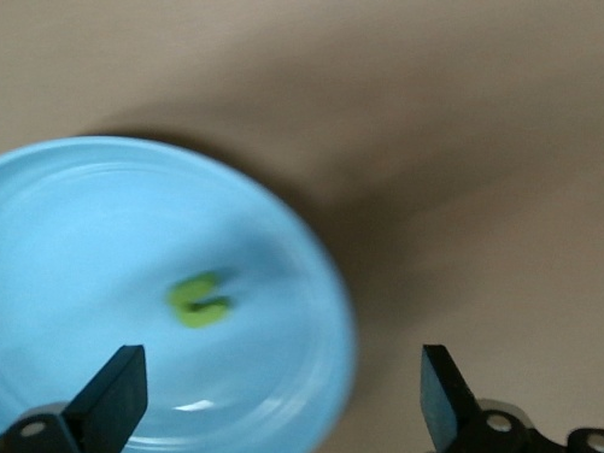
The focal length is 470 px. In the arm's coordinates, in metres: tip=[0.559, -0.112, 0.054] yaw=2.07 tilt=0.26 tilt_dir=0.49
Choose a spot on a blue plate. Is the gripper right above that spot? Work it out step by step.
Blue plate: at (288, 234)
Going straight down, the gripper lands at: (292, 277)
Error right in the image ≈ 0.000 m
Error up in the image ≈ 0.024 m
Image right, in the arm's axes = (cos(yaw), sin(yaw)) = (cos(2.07), sin(2.07)) = (-0.479, 0.878)
Image up, in the arm's axes = (-sin(yaw), cos(yaw)) = (-0.878, -0.479)
Move = error right · image right + error up · image up = 0.000 · (-0.479, 0.878) + 0.024 · (-0.878, -0.479) = (-0.021, -0.011) m
Goal = tip + move = (0.559, -0.112) + (-0.021, -0.011) = (0.538, -0.123) m
Distance to move = √((-0.021)² + (-0.011)²) = 0.024 m
Lined up (within 0.02 m)? 0.024 ≥ 0.02, so no
